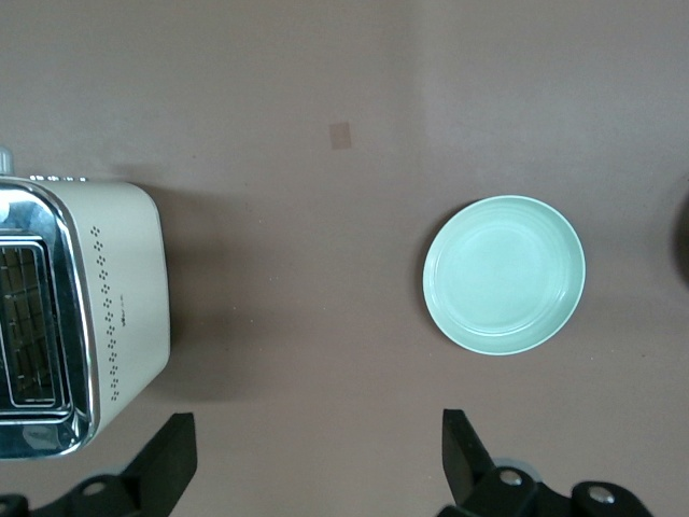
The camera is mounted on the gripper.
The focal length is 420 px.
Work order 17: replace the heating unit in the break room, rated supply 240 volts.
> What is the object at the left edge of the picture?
A white and chrome toaster
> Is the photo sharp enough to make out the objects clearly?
Yes, the objects are in focus and easy to make out.
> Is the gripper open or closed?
Open
> I need the actual distance from the toaster at (109, 302) to the pale mint-green plate at (504, 275), not the on-screen one. Give it in centimetres.
Approx. 43.9 cm.
> does the camera sit more than 20 cm from the toaster at (109, 302)
Answer yes or no.
Yes.
> depth from camera for the spot at pixel (660, 261)
Give it in centimetres.
Approx. 52.7 cm.
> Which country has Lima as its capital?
Peru
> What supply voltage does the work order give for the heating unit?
The work order gives a supply of 240 volts.
